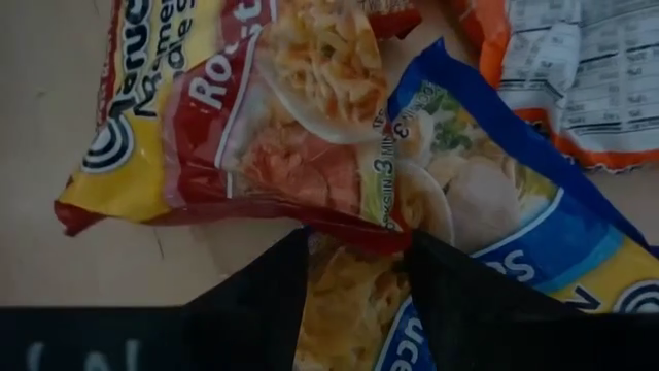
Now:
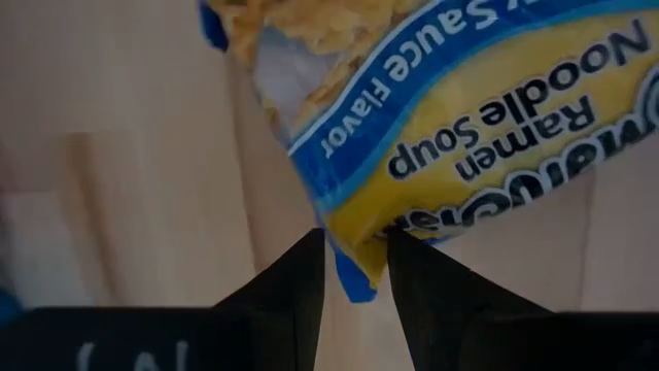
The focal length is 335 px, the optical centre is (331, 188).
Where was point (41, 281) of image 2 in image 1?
out of view
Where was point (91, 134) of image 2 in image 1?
out of view
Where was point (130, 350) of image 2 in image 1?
on the gripper
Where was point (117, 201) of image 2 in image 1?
out of view
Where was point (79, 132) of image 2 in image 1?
out of view
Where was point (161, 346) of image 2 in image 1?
on the gripper
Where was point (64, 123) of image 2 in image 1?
out of view
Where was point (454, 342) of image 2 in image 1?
on the gripper
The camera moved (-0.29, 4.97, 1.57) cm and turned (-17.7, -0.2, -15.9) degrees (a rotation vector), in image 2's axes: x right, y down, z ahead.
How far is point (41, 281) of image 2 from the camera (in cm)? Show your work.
Match in image 1: out of view, so can't triangulate
Estimated depth: about 17.1 cm
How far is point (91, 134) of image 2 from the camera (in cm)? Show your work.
Match in image 1: out of view, so can't triangulate
Estimated depth: about 14.7 cm
